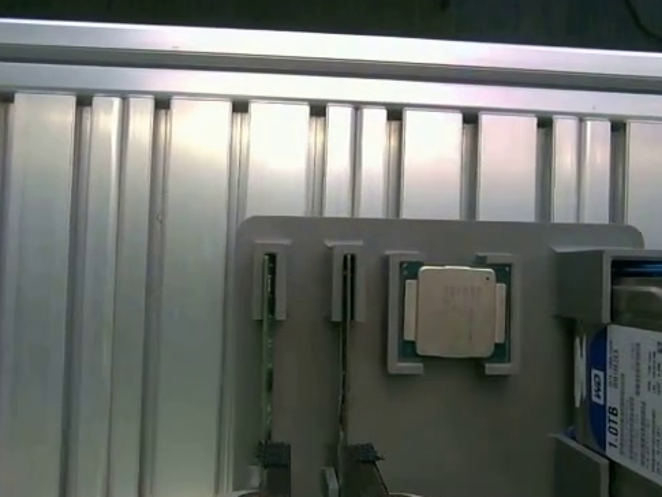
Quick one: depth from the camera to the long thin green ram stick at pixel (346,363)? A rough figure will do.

26 cm

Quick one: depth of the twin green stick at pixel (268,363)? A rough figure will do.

24 cm

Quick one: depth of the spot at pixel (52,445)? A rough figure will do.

26 cm

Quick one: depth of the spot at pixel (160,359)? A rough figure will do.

26 cm

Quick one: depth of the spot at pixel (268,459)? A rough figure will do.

13 cm

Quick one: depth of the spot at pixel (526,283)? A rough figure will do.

28 cm

